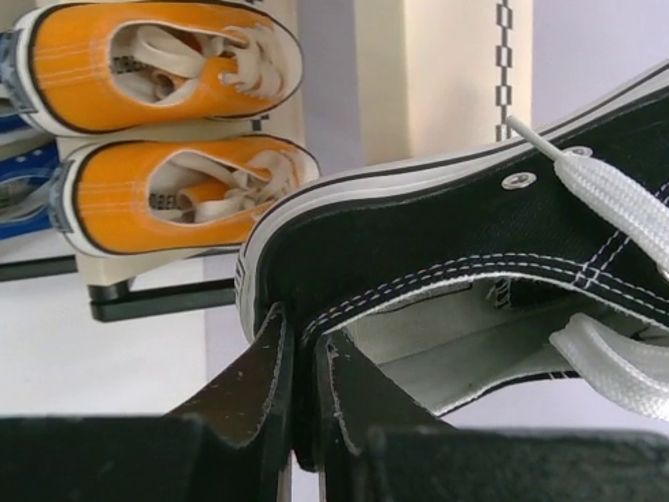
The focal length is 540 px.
Q1. Set the gripper width for the sneaker at [86, 68]: how wide is it?
A1. Approximately 6.5 centimeters

